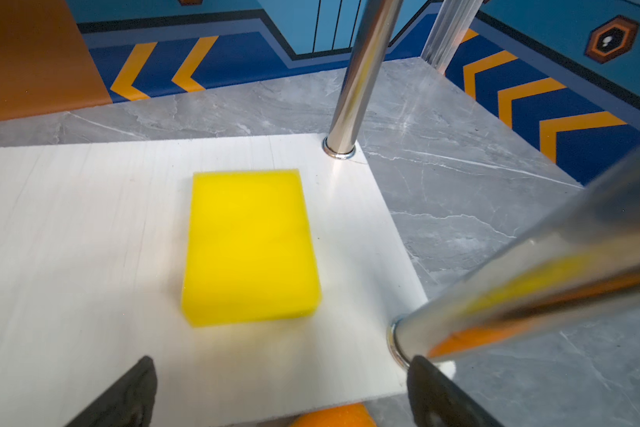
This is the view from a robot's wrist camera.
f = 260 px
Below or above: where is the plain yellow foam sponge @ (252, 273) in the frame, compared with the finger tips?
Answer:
above
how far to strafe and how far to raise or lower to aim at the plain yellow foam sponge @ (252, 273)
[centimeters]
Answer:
left 1.5 centimetres and up 0.6 centimetres
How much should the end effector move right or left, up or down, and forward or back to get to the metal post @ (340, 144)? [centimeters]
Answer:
right 5.2 centimetres, up 4.4 centimetres and forward 16.6 centimetres
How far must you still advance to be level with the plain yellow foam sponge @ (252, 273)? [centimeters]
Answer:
4.8 centimetres
